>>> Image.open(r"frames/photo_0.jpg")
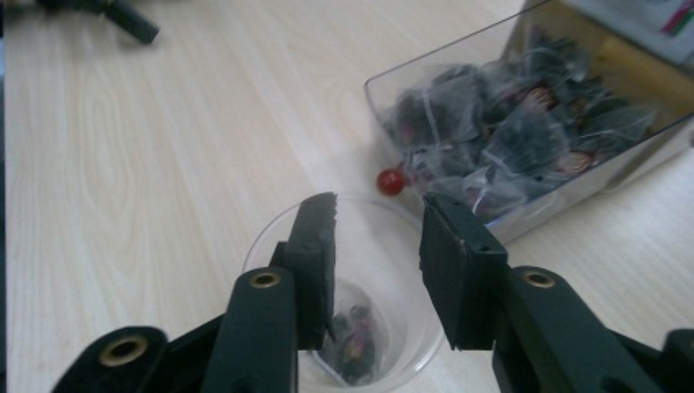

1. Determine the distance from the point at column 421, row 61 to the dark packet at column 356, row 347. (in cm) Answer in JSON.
{"value_cm": 17.8}
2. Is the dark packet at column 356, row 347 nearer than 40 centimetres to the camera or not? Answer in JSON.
{"value": true}
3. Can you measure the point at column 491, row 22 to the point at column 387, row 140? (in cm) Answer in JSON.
{"value_cm": 27.4}
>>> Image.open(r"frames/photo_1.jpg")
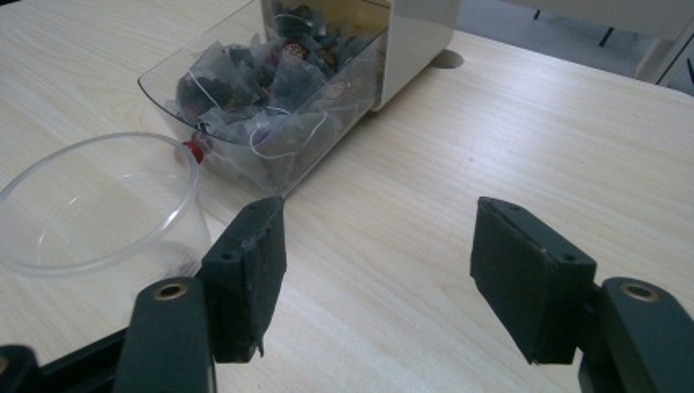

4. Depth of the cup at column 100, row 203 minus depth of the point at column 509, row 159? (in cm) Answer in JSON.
{"value_cm": -12.6}
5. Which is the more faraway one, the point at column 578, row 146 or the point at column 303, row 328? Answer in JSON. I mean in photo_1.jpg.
{"value": "point at column 578, row 146"}
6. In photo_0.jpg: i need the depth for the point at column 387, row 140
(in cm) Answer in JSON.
{"value_cm": 21.1}
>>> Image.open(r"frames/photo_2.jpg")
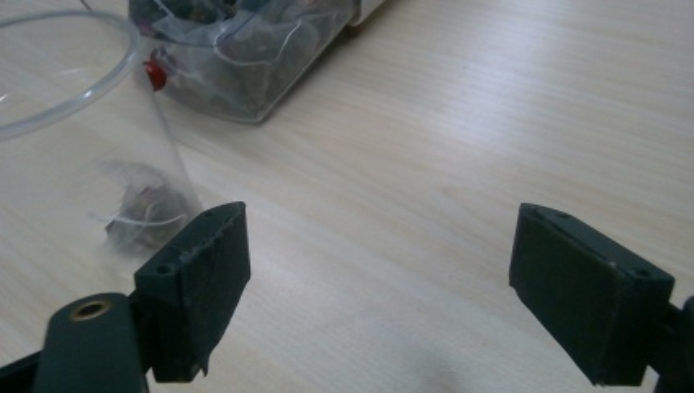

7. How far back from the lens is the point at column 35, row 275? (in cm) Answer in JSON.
{"value_cm": 16.9}
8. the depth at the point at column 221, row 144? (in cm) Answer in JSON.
{"value_cm": 21.9}
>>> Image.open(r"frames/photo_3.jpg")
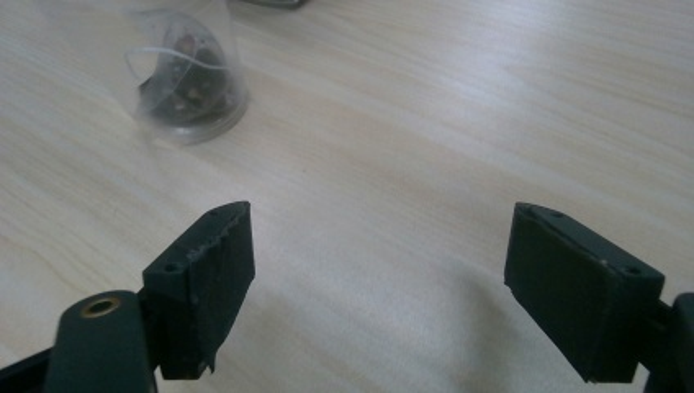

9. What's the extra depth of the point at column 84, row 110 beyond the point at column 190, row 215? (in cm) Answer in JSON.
{"value_cm": 3.1}
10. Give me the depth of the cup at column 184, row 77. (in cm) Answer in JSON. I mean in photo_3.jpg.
{"value_cm": 13.4}
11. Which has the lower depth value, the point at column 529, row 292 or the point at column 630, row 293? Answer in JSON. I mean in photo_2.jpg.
{"value": "point at column 630, row 293"}
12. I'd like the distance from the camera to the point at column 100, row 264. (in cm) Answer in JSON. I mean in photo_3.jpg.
{"value_cm": 12.4}
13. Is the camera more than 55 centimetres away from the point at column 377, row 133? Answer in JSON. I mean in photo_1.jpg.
{"value": false}
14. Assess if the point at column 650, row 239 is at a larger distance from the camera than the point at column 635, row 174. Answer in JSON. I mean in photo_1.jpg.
{"value": false}
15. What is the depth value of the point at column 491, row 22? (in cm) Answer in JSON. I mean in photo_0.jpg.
{"value_cm": 38.9}
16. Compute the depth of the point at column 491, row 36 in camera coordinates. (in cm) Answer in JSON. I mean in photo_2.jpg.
{"value_cm": 28.7}
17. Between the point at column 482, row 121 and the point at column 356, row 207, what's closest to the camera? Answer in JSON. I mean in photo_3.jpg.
{"value": "point at column 356, row 207"}
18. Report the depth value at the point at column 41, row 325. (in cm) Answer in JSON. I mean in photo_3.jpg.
{"value_cm": 11.3}
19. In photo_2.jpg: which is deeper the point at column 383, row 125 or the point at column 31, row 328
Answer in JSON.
{"value": "point at column 383, row 125"}
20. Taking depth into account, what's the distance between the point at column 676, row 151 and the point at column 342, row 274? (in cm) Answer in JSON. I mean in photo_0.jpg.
{"value_cm": 24.8}
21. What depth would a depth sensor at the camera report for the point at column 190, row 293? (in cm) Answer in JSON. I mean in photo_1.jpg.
{"value_cm": 6.4}
